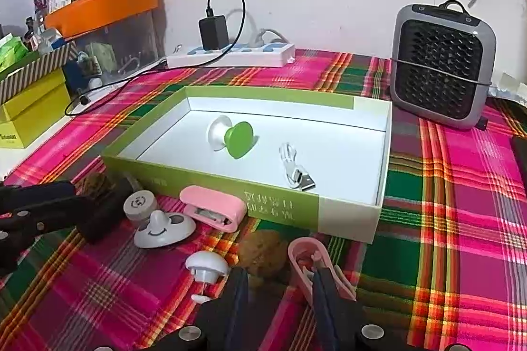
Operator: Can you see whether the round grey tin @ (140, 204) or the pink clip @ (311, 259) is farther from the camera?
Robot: round grey tin
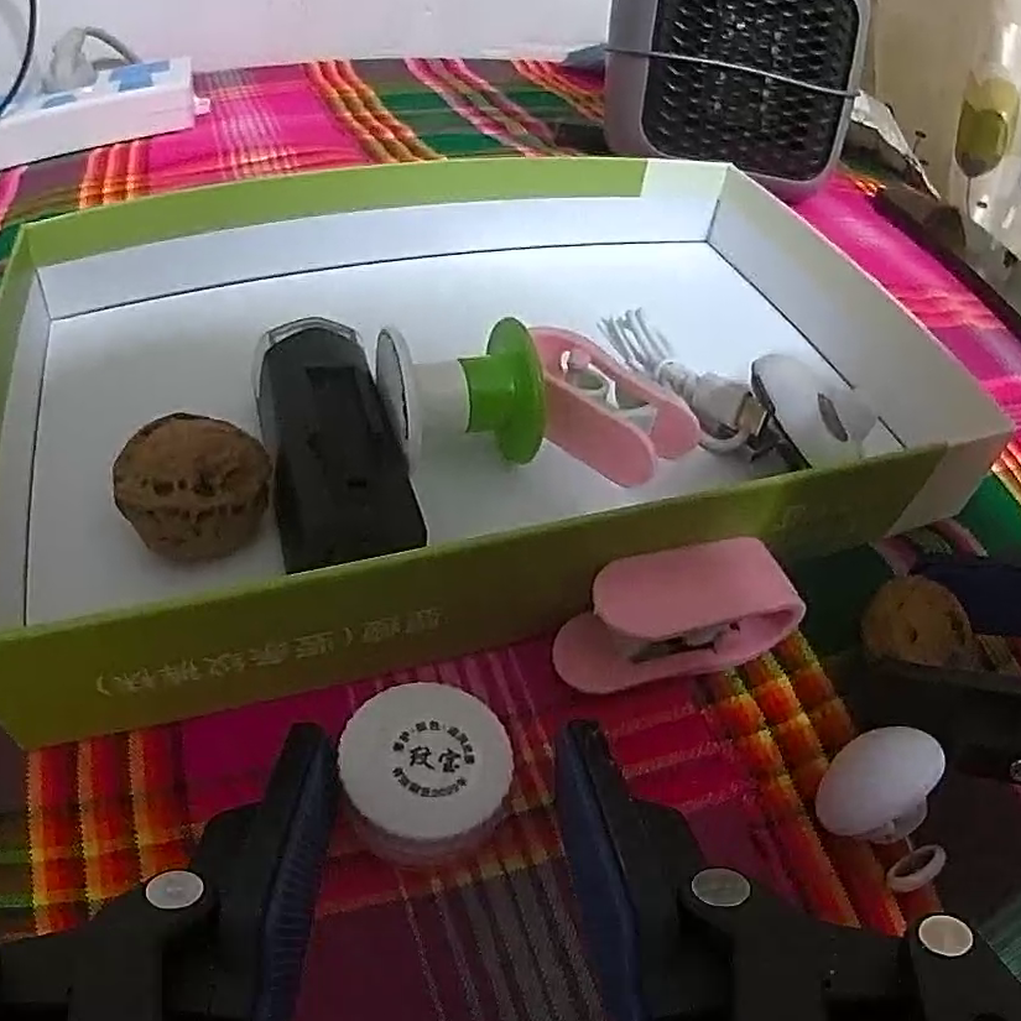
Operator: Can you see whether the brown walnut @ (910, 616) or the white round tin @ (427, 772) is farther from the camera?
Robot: brown walnut
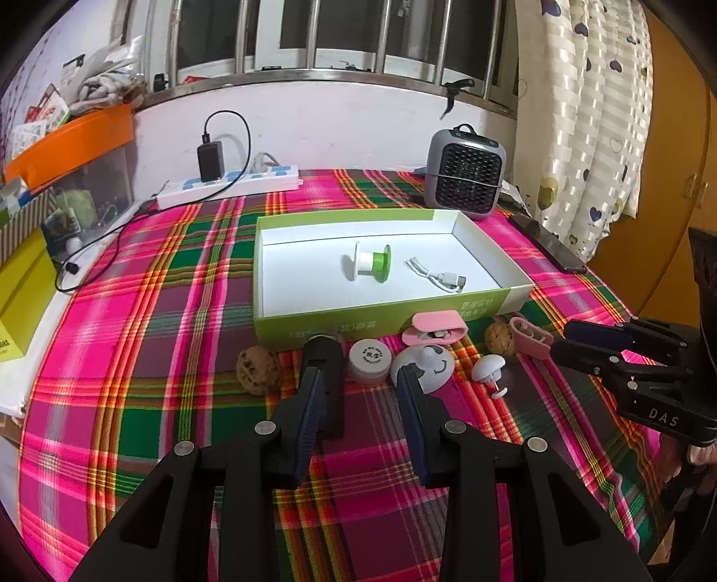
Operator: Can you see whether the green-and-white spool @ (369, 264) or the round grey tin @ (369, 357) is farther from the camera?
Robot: green-and-white spool
